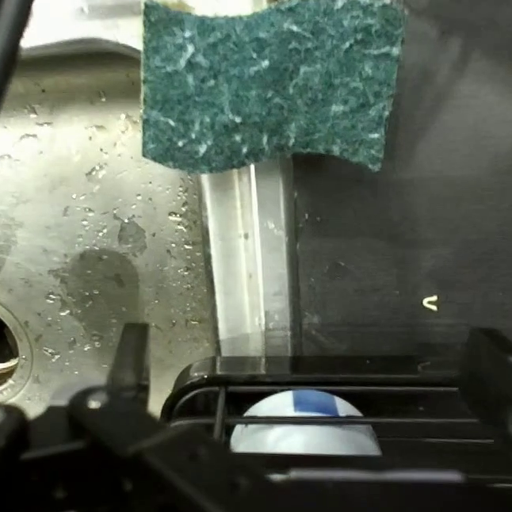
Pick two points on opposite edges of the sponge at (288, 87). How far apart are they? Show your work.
Real span ≈ 10.6 cm
Endpoints: (142, 87), (395, 87)
Span in pixels = 395 − 142 = 253 px
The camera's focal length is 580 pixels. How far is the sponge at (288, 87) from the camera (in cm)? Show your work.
Distance from the camera = focal length × real span / span in pixels = 580 × 10.6 / 253 = 24.3 cm
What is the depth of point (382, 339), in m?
0.32
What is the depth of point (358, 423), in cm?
25.1
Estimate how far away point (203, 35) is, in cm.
23.7
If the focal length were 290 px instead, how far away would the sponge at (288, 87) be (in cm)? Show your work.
Distance from the camera = focal length × real span / span in pixels = 290 × 10.6 / 253 = 12.2 cm
